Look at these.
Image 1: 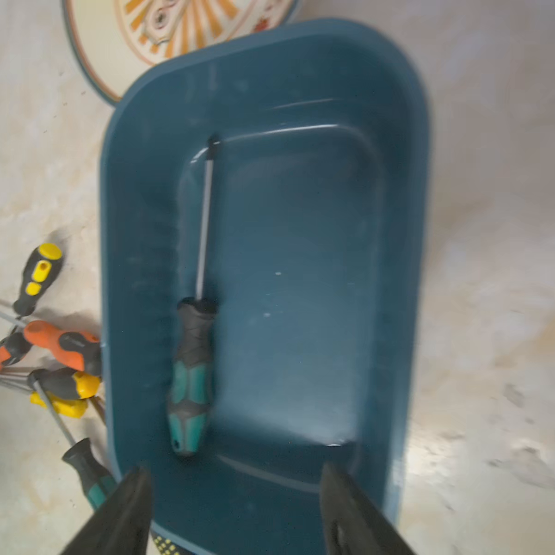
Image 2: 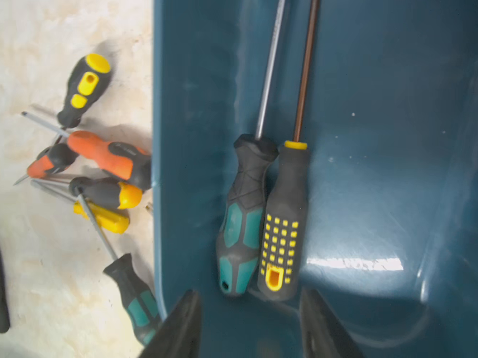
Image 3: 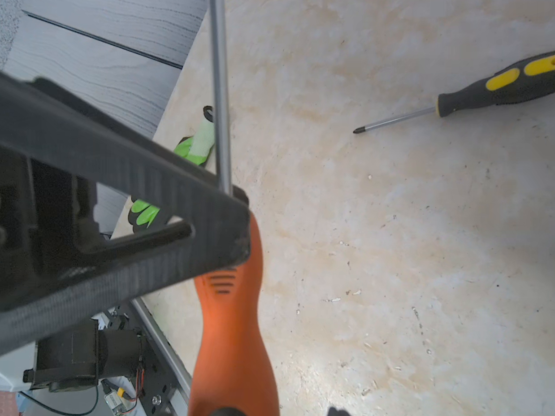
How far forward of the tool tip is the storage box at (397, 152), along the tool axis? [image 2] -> 58 mm
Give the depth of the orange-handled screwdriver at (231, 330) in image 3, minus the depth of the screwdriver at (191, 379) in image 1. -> -112 mm
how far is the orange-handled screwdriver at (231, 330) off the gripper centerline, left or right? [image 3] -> left 7 mm
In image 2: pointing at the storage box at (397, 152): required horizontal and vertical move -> right 79 mm and up 30 mm
